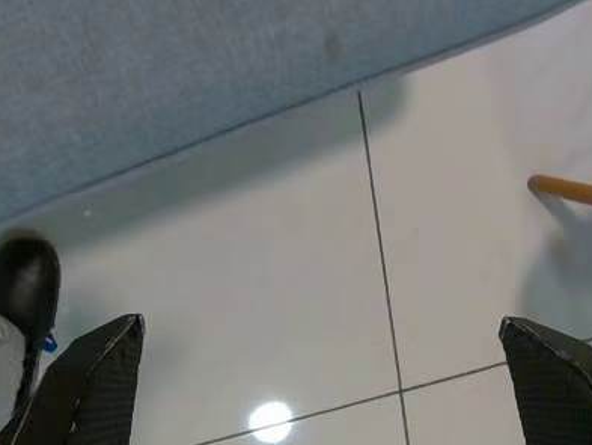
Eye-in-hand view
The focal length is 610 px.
depth from camera for the surface at column 318, row 174
I need it in centimetres. Round it. Tell me briefly.
Answer:
Looks like 69 cm.
depth from camera for the surface at column 371, row 279
I need it in centimetres. Round it. Tell me briefly.
Answer:
Looks like 72 cm.
depth from camera for the surface at column 408, row 400
I need it in centimetres. Round it. Tell me briefly.
Answer:
Looks like 76 cm.
depth from camera for the surface at column 29, row 127
I need it in centimetres. Round it. Tell me briefly.
Answer:
Looks like 26 cm.
depth from camera for the surface at column 564, row 355
I need it in centimetres. Round it. Tell me briefly.
Answer:
Looks like 9 cm.
depth from camera for the surface at column 161, row 240
I need it in centimetres. Round it. Tell me briefly.
Answer:
Looks like 66 cm.
How far off is the surface at column 416, row 406 from whoever took this picture? I need it in centimetres. Round it. Tell me briefly.
Answer:
Depth: 76 cm.
How much is the distance from the surface at column 408, row 400 to the surface at column 318, row 174? I need it in centimetres. Round it. Answer in a sentence.
Answer:
I get 31 cm.
